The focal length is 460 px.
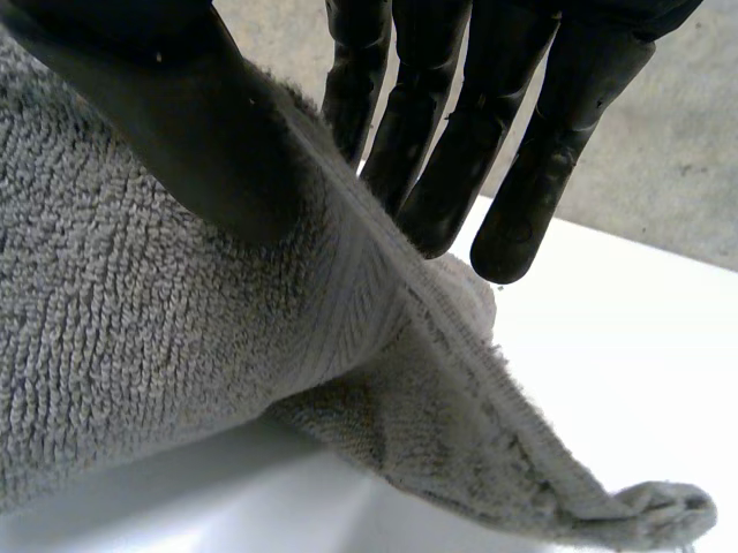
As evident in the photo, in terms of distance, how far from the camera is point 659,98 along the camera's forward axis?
561 millimetres

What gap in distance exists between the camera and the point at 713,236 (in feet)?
1.903

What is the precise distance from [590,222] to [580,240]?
87mm

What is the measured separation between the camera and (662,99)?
560 mm

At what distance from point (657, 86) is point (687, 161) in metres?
0.101

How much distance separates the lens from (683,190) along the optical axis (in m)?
0.579

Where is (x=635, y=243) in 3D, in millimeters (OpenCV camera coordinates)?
(356, -38, 592)

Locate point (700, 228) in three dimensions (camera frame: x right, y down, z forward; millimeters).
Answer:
(435, -57, 583)

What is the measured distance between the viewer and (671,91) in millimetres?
554

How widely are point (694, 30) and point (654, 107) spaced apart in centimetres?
8.8

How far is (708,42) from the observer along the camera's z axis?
0.525 metres

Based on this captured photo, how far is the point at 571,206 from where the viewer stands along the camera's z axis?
2.118ft

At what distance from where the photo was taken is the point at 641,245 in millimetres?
591

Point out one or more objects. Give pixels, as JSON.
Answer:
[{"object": "towel", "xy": [137, 345]}]

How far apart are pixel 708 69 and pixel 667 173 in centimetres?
12.3
